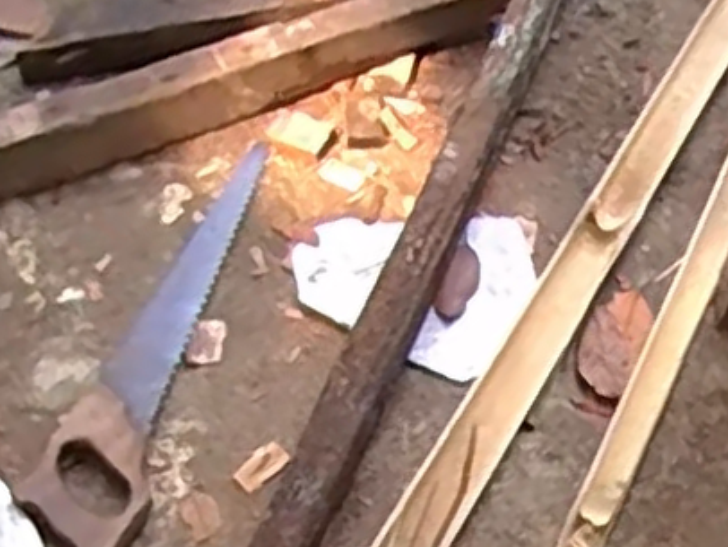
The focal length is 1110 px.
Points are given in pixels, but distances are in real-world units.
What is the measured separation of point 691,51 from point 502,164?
23.0 cm

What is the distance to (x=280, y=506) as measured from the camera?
79.9 centimetres

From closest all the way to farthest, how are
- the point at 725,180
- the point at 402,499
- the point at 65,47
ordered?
the point at 402,499, the point at 725,180, the point at 65,47

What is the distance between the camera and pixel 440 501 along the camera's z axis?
0.85 metres

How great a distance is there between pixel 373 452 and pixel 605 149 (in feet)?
1.29

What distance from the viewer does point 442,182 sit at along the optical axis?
96.4 cm

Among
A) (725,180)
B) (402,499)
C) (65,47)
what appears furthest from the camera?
(65,47)

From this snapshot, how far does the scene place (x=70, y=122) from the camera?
40.56 inches

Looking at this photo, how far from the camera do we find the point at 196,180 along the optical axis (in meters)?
1.06

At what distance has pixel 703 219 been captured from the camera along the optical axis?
3.274 ft

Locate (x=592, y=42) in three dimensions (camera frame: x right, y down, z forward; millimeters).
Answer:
(236, -236, 1149)

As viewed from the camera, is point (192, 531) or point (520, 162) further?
point (520, 162)

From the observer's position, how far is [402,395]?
924mm

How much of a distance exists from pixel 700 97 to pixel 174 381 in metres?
0.57

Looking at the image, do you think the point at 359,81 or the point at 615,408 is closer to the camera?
the point at 615,408

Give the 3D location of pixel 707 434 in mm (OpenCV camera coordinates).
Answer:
(286, 134, 898)

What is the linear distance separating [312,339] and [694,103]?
1.469 feet

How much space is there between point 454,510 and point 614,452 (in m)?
0.14

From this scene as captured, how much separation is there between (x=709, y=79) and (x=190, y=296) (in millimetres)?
549

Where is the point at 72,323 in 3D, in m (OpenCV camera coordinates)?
(-0.253, 0.045, 0.980)

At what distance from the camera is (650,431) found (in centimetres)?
89.5

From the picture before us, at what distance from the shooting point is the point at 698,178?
1046mm
